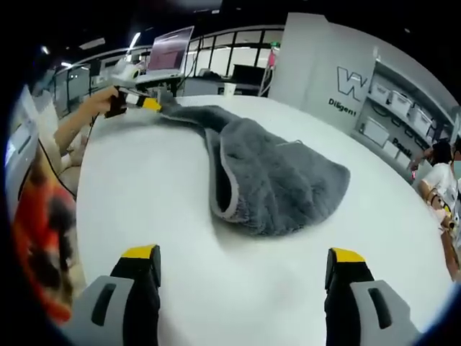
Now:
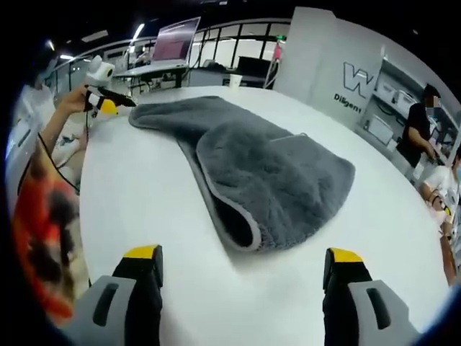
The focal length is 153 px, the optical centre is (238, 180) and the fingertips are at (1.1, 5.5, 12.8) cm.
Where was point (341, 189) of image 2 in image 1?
[336, 193]
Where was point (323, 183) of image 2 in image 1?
[316, 189]
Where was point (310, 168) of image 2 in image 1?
[305, 173]
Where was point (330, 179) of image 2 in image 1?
[325, 184]
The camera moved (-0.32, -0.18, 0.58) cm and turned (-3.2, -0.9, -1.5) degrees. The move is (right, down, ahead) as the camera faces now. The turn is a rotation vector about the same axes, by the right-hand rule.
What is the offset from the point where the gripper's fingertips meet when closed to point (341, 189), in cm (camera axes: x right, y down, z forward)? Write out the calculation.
In image 1: (336, 193)
Lens distortion: too large to triangulate
Depth ≈ 23.3 cm
Right of the camera ≈ 18.8 cm
Down from the camera ≈ 1.6 cm
Offset = (right, down, depth) − fingertips = (18.8, 1.6, 23.3) − (1.1, 5.5, 12.8) = (17.7, -3.9, 10.5) cm
Is that point where the fingertips would close? no
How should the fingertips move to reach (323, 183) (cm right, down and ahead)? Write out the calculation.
In image 1: (316, 189)
Lens distortion: too large to triangulate
Depth ≈ 22.8 cm
Right of the camera ≈ 14.1 cm
Down from the camera ≈ 0.5 cm
Offset = (right, down, depth) − fingertips = (14.1, 0.5, 22.8) − (1.1, 5.5, 12.8) = (13.0, -5.0, 10.0) cm
Is that point where the fingertips would close? no
